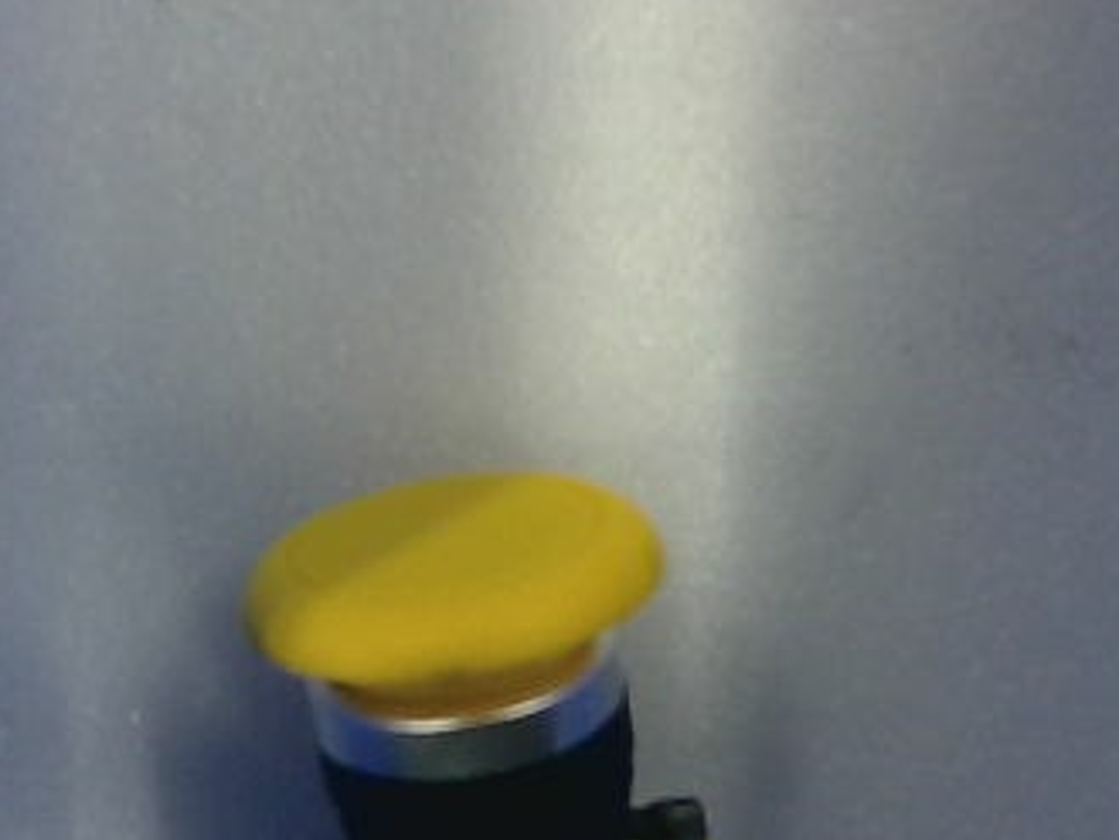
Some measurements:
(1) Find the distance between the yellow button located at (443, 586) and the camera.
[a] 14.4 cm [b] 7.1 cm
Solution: [a]
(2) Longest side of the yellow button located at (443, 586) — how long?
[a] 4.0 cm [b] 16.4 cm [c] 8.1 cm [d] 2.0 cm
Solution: [a]
